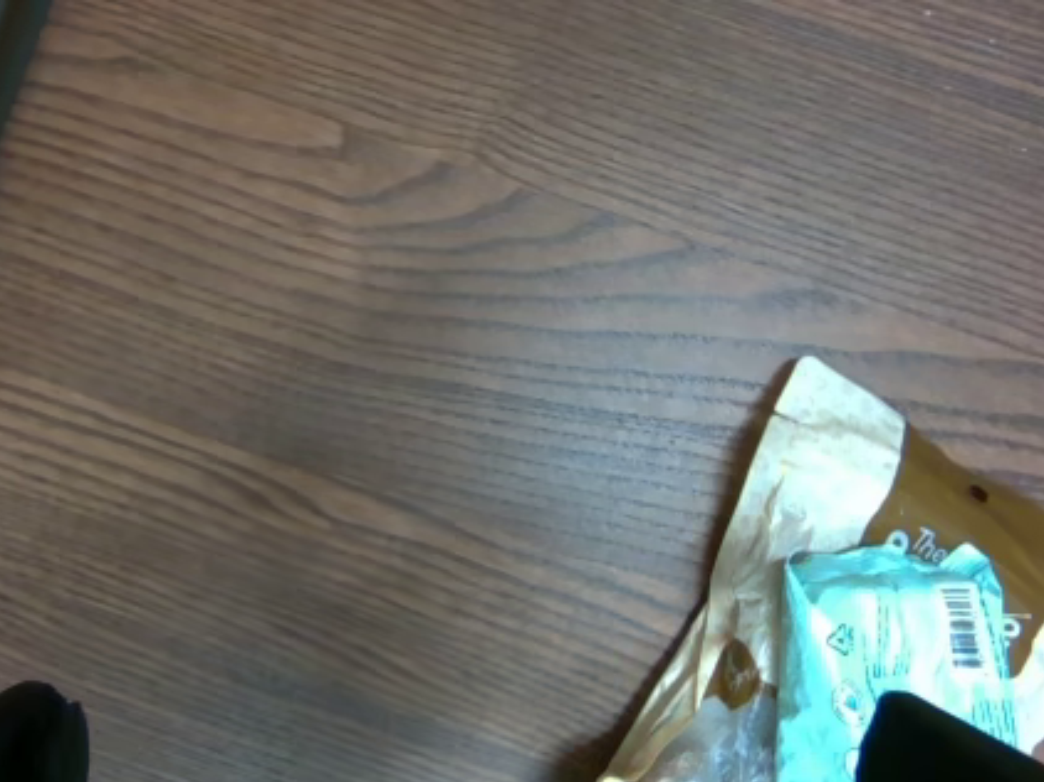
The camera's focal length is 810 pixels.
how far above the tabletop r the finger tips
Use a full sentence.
To bring its tips level with the tabletop, the hand must descend 19.3 cm.
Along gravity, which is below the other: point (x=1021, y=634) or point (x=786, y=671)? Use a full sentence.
The one that's lower is point (x=1021, y=634).
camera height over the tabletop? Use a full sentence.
The camera is 28.9 cm above the tabletop.
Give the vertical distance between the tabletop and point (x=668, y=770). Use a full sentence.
Relative to the tabletop, the height of point (x=668, y=770) is 3.5 cm.
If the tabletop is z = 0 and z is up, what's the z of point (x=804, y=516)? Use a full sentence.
Point (x=804, y=516) is 2.7 cm above the tabletop.
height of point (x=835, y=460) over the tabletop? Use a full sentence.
Relative to the tabletop, the height of point (x=835, y=460) is 2.3 cm.
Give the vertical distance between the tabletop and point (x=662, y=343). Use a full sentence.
Measured up from the tabletop, point (x=662, y=343) is at 0.0 cm.
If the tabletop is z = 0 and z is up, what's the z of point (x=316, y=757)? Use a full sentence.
Measured up from the tabletop, point (x=316, y=757) is at 0.0 cm.
